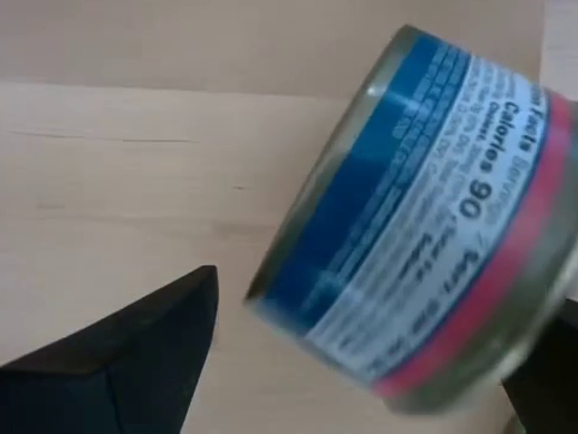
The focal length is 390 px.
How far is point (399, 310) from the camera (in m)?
0.07
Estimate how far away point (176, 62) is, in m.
0.14
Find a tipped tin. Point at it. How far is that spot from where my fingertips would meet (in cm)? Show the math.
Where the fingertips would meet: at (352, 283), depth ≈ 10.9 cm
Tipped tin: at (436, 229), depth ≈ 6.2 cm
Ahead = object depth − fingertip depth = 6.2 − 10.9 = -4.7 cm
Right of the fingertips ≈ 0.9 cm
Down from the fingertips ≈ -1.6 cm
Straight-line distance = √(ahead² + right² + down²) = √((-4.7)² + 0.9² + (-1.6)²) = 5.0 cm
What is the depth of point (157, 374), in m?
0.07
